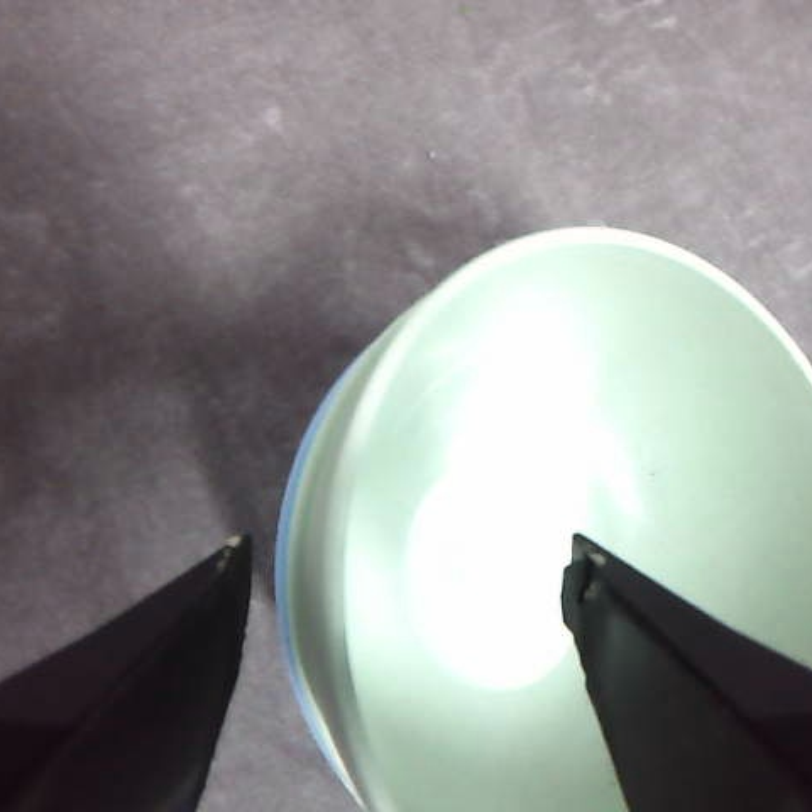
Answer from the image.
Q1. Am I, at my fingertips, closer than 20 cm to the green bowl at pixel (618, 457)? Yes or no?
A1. Yes

